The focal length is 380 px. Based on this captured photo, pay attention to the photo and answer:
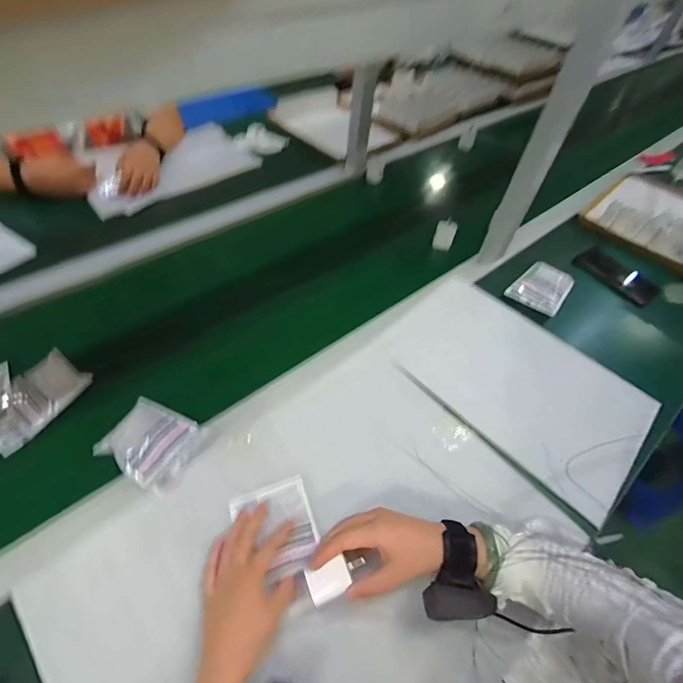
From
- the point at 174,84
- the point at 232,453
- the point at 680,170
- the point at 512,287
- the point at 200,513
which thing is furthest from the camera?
the point at 680,170

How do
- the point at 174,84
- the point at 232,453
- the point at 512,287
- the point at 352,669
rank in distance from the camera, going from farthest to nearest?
1. the point at 174,84
2. the point at 512,287
3. the point at 232,453
4. the point at 352,669

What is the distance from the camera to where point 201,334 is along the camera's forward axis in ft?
2.688

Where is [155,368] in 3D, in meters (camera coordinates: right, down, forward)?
(-0.383, 0.055, 0.771)

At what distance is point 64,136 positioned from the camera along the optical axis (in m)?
0.935

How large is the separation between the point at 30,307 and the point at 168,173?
0.447m

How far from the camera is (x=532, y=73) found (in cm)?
128.2

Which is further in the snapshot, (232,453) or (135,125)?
(135,125)

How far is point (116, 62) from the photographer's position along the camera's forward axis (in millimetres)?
964

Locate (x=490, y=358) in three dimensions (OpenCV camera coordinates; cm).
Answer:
(28.2, 3.1, 71.0)

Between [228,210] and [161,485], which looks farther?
[228,210]

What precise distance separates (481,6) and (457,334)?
1208 mm

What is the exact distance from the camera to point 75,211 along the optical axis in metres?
0.849

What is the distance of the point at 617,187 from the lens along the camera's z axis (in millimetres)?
1076

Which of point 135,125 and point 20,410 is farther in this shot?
point 135,125

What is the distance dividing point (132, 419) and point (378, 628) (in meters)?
0.407

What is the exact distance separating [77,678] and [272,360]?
1.884 feet

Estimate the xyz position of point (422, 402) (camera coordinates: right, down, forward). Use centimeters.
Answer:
(12.7, 9.6, 58.8)

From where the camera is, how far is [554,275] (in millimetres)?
749

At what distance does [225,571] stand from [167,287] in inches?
22.77

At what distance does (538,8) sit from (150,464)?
65.33 inches

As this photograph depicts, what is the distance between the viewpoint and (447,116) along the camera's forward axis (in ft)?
4.066

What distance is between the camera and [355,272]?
0.829 meters
